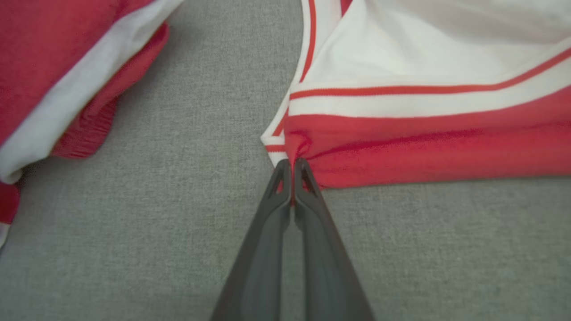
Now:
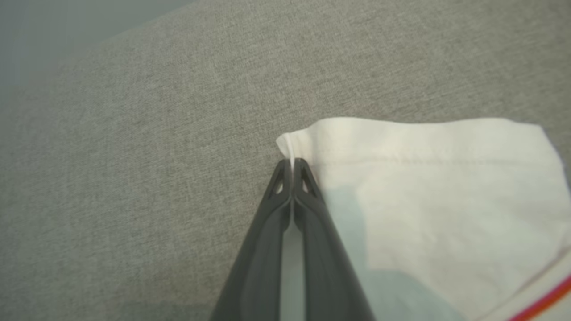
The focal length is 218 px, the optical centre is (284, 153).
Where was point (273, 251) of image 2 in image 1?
on the gripper
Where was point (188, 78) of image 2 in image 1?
out of view
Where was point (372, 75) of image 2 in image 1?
out of view
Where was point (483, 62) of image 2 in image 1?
out of view
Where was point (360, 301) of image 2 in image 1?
on the gripper
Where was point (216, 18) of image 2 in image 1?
out of view
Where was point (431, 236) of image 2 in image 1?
out of view
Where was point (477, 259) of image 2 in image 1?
out of view
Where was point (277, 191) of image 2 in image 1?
on the gripper
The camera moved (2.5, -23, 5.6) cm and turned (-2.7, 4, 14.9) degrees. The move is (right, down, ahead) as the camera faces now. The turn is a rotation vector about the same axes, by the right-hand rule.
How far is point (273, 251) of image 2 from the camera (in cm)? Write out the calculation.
Same point in image 1: it moves with the camera, so can't triangulate
Depth ≈ 6.7 cm
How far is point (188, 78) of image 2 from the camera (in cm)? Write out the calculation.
Same point in image 1: out of view, so can't triangulate
Depth ≈ 12.8 cm
